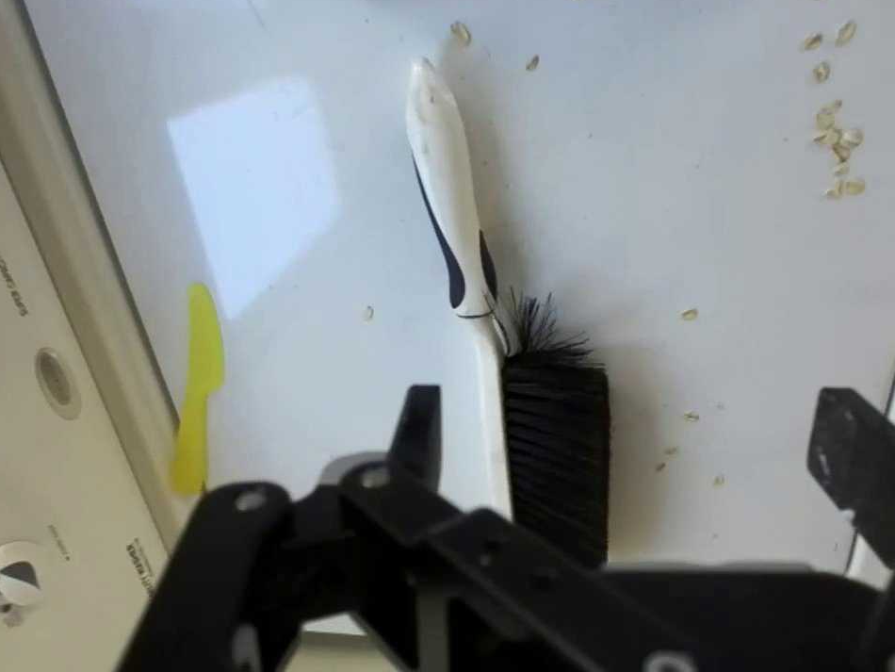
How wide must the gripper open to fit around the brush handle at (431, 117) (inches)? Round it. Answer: It measures about 1in.
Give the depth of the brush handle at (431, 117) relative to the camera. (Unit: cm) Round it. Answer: The brush handle at (431, 117) sits about 32cm away.
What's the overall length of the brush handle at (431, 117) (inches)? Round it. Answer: About 5in.
